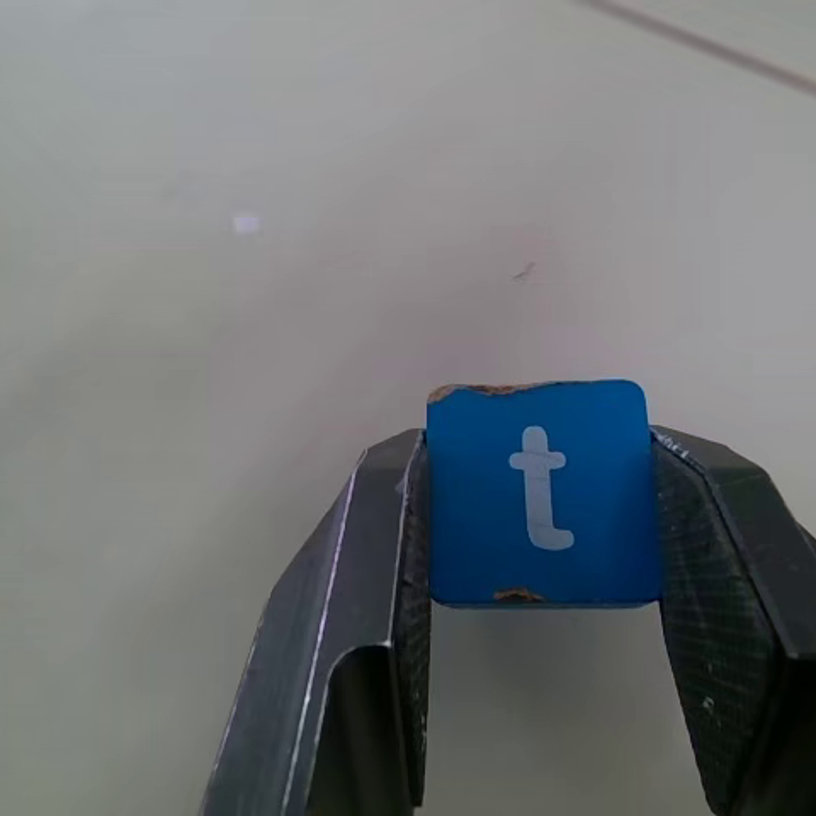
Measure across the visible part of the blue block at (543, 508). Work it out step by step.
Real size ≈ 3.1 cm
Edge pixels: (540, 384), (546, 602)
Size in pixels = √((546 − 540)² + (602 − 384)²) = 218 px
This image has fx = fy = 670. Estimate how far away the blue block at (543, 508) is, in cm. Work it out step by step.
Depth = focal length × real size / size in pixels = 670 × 3.1 / 218 = 9.5 cm
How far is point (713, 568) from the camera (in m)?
0.069
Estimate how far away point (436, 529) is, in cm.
9.3
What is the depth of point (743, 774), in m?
0.063
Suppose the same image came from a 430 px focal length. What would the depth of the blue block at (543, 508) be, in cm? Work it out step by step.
Depth = focal length × real size / size in pixels = 430 × 3.1 / 218 = 6.1 cm
